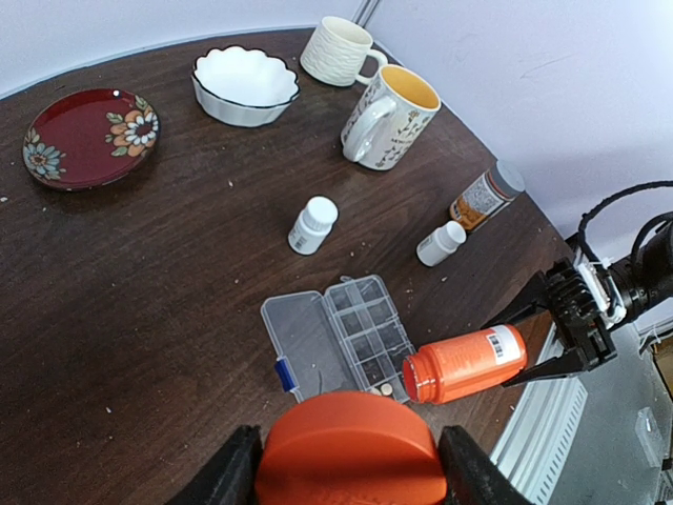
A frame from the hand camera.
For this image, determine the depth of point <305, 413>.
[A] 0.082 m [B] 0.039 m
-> [A] 0.082 m
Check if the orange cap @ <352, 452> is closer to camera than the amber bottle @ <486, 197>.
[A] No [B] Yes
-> [B] Yes
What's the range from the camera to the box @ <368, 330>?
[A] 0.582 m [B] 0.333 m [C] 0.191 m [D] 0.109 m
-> [B] 0.333 m
